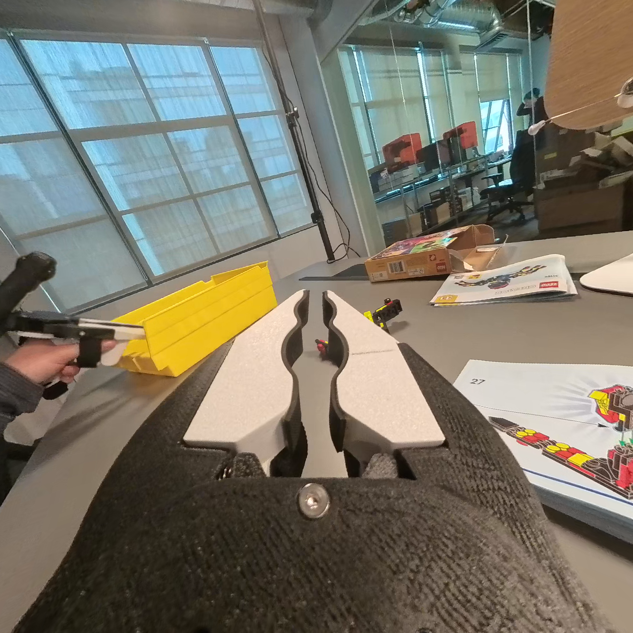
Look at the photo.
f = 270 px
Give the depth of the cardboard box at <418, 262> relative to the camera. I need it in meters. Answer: 0.5 m
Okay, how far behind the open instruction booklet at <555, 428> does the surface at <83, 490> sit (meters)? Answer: 0.1 m
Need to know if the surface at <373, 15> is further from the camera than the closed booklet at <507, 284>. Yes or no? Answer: Yes
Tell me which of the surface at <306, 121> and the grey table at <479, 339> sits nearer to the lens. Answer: The grey table at <479, 339>
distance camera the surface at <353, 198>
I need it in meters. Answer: 3.3 m
